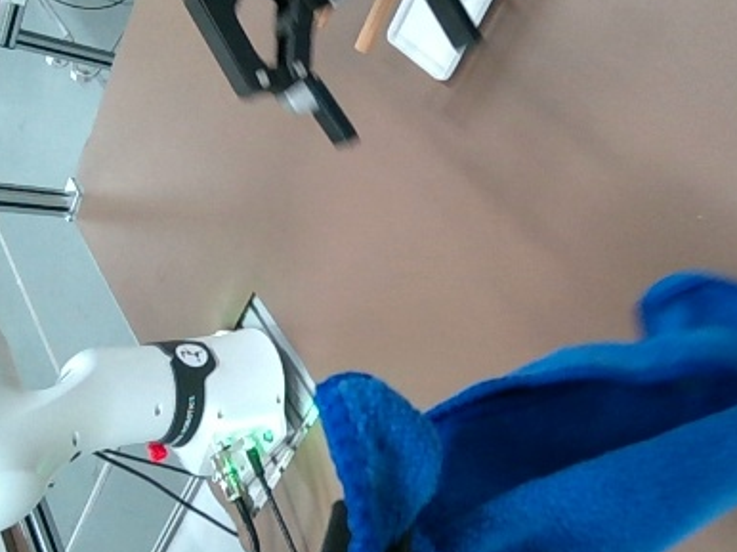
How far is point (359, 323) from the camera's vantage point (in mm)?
843

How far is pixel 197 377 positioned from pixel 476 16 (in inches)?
19.22

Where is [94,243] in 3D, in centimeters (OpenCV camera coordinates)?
(-48.3, -5.8, 134.6)

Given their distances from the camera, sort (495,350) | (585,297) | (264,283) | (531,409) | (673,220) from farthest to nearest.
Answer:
(264,283) → (495,350) → (585,297) → (673,220) → (531,409)

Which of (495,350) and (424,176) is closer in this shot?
(495,350)

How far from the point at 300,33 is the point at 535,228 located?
0.331m

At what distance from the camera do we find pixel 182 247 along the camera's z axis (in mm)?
1127

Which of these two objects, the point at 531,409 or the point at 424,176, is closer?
the point at 531,409

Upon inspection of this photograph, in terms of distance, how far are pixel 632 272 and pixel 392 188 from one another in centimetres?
29.8

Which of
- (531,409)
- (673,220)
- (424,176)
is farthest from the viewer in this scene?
(424,176)

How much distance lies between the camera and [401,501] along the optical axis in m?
0.142

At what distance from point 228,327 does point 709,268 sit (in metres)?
0.665

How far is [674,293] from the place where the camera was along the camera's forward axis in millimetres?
503

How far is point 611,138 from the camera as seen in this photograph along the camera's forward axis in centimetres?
61.9

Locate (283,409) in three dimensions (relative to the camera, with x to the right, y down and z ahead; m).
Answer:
(-0.103, 0.164, 0.917)

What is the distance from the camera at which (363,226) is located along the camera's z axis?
841 millimetres

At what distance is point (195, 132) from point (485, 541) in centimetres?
102.0

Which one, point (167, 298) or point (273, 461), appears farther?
point (167, 298)

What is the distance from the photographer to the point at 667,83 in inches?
22.98

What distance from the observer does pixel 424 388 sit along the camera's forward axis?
0.770 metres

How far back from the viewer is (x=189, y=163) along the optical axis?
1.118m

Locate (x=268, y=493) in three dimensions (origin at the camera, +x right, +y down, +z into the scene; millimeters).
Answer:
(-123, 269, 924)

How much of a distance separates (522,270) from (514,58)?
20.2cm
